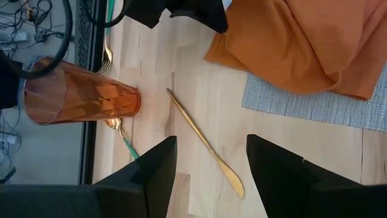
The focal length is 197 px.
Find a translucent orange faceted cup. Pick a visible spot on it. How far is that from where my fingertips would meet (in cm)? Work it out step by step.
Where the fingertips would meet: pixel (213, 145), depth ≈ 11.0 cm
Translucent orange faceted cup: pixel (79, 98), depth ≈ 25.8 cm
Forward = object depth − fingertip depth = 25.8 − 11.0 = 14.8 cm
Right of the fingertips ≈ -16.4 cm
Down from the fingertips ≈ -3.6 cm
Distance = √(forward² + right² + down²) = √(14.8² + (-16.4)² + (-3.6)²) = 22.4 cm
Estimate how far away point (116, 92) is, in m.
0.322
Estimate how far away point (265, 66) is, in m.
0.284
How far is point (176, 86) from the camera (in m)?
0.352
